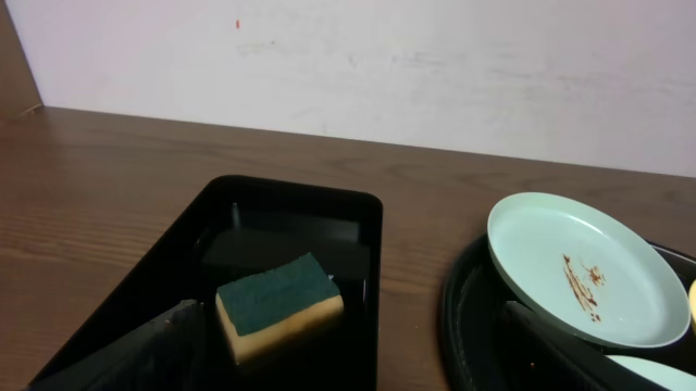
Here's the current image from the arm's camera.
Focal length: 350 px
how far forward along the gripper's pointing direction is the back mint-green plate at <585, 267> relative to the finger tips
21.3 centimetres
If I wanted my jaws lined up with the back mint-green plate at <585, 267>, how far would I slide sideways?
Right 23.6 centimetres
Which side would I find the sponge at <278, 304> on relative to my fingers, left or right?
Left
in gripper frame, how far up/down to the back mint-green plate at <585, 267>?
Down 14.6 centimetres
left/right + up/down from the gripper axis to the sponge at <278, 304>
Left 5.3 centimetres, then down 11.6 centimetres
